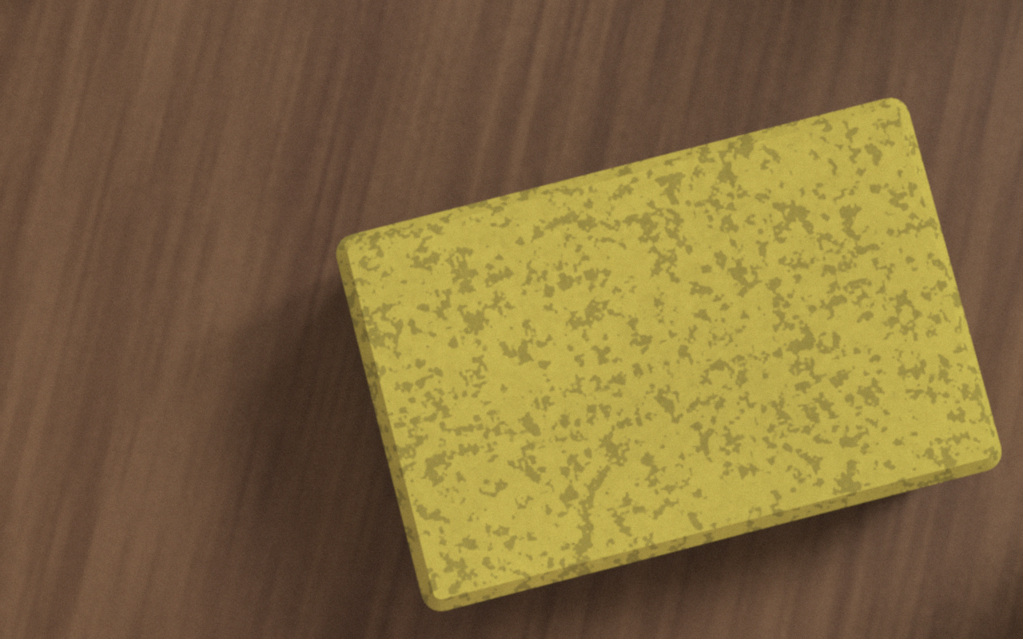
Q1. Find the distance between the spot at pixel [785, 496] and the camera. Report lengths in cm. No need to be exact.
A1. About 33 cm

Q2. please estimate depth for the sponge at pixel [666, 354]
Report lengths in cm. No need to be exact.
A2. About 33 cm

Q3. Any idea how far the sponge at pixel [666, 354] is from the spot at pixel [785, 496] (cm)? No need to be exact.
A3. About 3 cm

